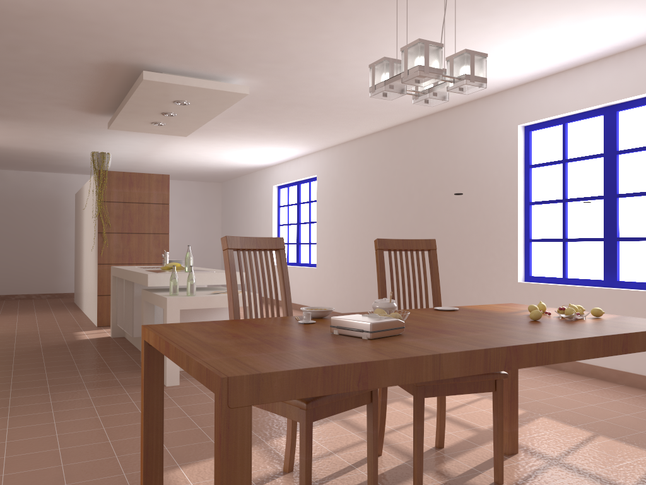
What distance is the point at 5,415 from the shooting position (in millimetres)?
3356

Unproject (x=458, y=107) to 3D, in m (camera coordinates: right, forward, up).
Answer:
(1.41, 5.82, 1.41)

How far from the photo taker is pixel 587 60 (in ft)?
14.5

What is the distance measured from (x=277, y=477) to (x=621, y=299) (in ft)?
10.1

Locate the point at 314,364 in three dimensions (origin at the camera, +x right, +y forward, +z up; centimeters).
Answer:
(-2, 131, -29)

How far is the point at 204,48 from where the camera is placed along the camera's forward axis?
13.7 feet

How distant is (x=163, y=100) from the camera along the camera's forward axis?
16.8ft

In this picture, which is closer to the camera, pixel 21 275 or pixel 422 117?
pixel 422 117

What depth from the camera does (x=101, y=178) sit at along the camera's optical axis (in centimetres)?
710

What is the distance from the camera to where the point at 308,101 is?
5665mm

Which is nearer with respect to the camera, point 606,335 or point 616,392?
point 606,335

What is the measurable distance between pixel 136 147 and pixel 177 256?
437 cm

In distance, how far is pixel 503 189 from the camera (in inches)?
207

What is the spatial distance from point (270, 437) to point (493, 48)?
124 inches

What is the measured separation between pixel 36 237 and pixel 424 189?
8258 millimetres

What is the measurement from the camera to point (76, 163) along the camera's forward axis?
987 cm

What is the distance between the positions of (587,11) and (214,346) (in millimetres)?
3255

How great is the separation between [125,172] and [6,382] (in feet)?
12.1

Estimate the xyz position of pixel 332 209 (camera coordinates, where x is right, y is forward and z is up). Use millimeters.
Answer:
(143, 8173, 475)

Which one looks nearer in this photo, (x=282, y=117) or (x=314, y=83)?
(x=314, y=83)

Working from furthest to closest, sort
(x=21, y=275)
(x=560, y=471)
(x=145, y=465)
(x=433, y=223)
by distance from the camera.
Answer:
(x=21, y=275), (x=433, y=223), (x=560, y=471), (x=145, y=465)

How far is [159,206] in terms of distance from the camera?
749cm

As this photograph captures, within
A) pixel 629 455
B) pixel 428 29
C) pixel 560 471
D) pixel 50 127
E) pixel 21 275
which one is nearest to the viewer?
pixel 560 471
